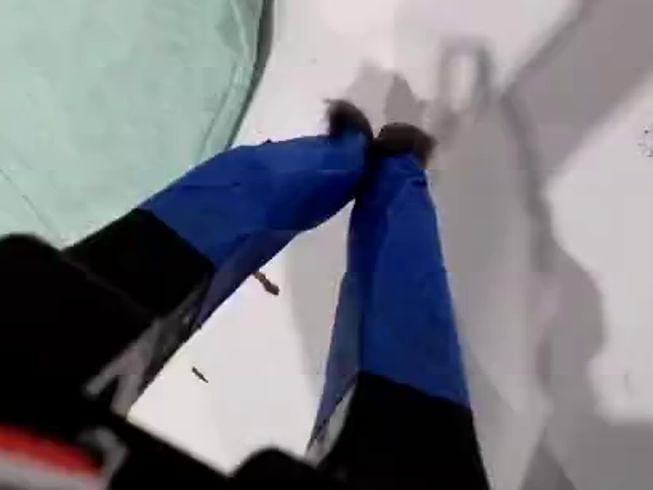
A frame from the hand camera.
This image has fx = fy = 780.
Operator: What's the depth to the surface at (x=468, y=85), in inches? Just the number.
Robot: 6.4
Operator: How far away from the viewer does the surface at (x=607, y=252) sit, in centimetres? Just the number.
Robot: 15.2
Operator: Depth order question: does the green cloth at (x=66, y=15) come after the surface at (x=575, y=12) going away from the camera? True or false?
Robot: true
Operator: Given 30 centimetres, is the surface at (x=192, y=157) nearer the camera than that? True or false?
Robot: true
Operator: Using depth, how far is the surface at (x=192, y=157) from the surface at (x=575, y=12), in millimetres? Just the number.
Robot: 106
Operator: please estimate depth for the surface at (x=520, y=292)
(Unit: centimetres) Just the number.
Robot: 16.3
